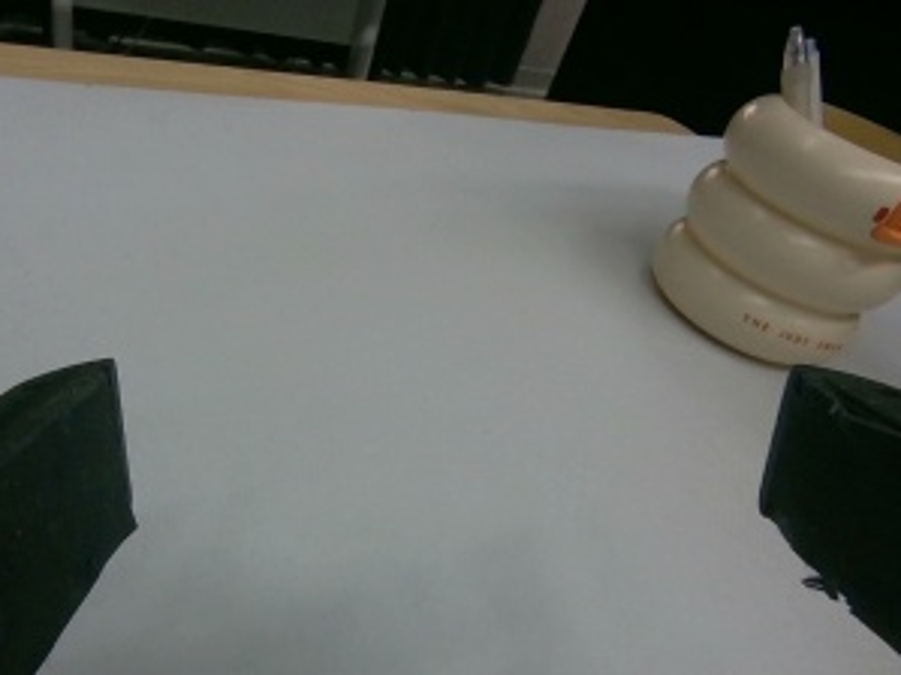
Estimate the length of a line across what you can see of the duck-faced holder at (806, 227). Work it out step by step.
Physical size ≈ 13.3 cm
Edge pixels: (698, 327), (877, 128)
Apparent size = √((877 - 698)² + (327 - 128)²) = 268 px
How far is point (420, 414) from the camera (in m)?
0.218
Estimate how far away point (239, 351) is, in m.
0.215
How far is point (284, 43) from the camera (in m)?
1.957
